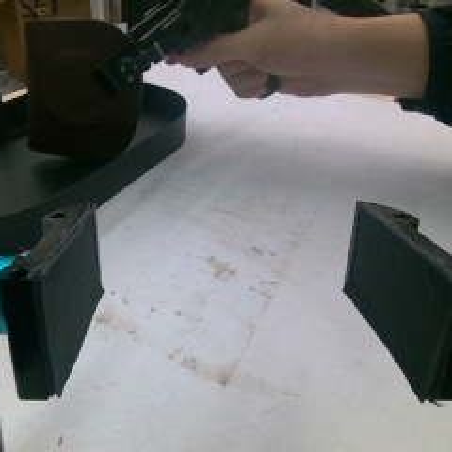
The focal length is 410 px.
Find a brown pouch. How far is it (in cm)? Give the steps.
Location: (81, 119)
Endpoints: (29, 89), (142, 89)
Size in pixels = 142 - 29 = 113 px
Physical size ≈ 8.5 cm
Distance = focal length × physical size / size in pixels = 410 × 8.5 / 113 = 30.8 cm
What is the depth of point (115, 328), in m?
0.208
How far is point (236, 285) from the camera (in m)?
0.237
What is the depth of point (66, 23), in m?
0.289
